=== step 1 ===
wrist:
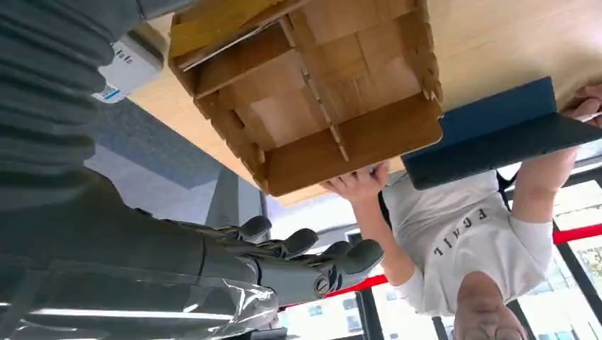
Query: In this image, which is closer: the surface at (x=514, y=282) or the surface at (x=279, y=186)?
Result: the surface at (x=279, y=186)
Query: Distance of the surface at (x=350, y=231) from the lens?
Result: about 292.9 cm
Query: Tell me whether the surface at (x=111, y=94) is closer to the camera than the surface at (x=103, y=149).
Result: yes
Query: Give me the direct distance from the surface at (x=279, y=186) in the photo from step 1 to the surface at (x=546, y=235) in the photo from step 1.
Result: about 78.6 cm
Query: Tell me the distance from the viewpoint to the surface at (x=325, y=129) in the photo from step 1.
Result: about 35.9 cm
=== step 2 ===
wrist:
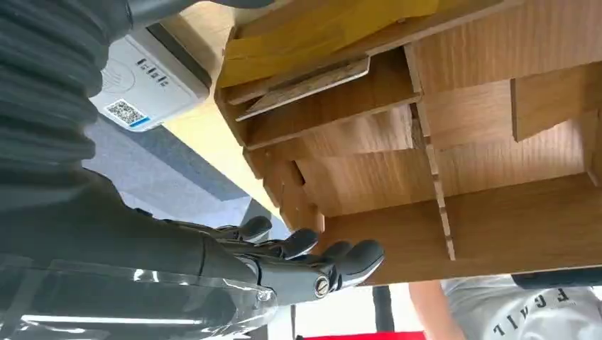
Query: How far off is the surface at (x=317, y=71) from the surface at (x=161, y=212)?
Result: about 222.1 cm
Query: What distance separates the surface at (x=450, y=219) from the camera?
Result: about 23.4 cm
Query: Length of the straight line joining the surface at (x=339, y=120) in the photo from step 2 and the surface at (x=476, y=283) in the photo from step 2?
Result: about 85.5 cm
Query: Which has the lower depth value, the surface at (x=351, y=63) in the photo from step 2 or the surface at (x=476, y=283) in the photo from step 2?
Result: the surface at (x=351, y=63) in the photo from step 2
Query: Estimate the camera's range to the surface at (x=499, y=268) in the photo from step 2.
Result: about 20.2 cm
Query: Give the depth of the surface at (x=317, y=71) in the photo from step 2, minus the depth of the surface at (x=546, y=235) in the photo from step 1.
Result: -62.1 cm
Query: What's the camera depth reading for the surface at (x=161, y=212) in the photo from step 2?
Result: about 212.0 cm
